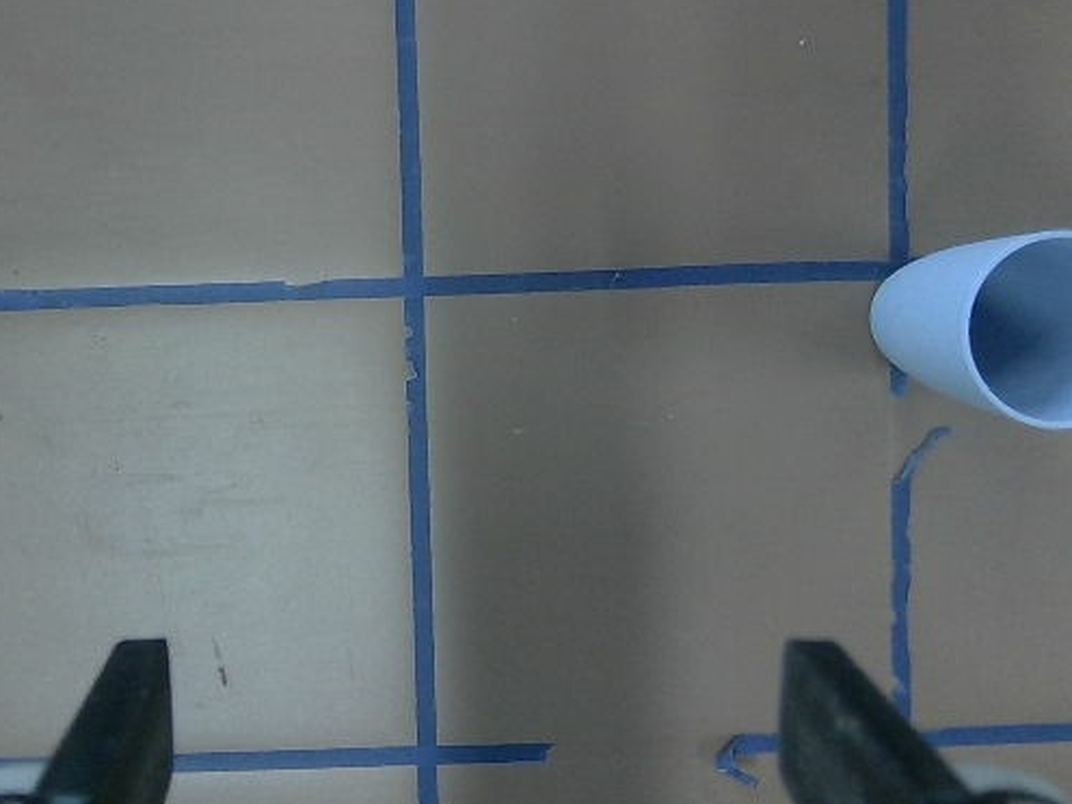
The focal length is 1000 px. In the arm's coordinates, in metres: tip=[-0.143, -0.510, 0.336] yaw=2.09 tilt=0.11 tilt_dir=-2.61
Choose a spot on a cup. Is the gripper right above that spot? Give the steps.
Cup: pixel (943, 331)
Where the gripper would land: (423, 419)
Error right in the image ≈ 0.213 m
Error up in the image ≈ 0.043 m
Image right, in the arm's axes = (cos(yaw), sin(yaw)) = (cos(2.09), sin(2.09)) = (-0.496, 0.868)
Image up, in the arm's axes = (-sin(yaw), cos(yaw)) = (-0.868, -0.496)
Move = error right × image right + error up × image up = 0.213 × (-0.496, 0.868) + 0.043 × (-0.868, -0.496) = (-0.143, 0.164) m
Target = tip + move = (-0.143, -0.510) + (-0.143, 0.164) = (-0.286, -0.346) m
Length of the move = √((-0.143)² + 0.164²) = 0.218 m
Lined up (within 0.02 m)? 0.218 ≥ 0.02, so no
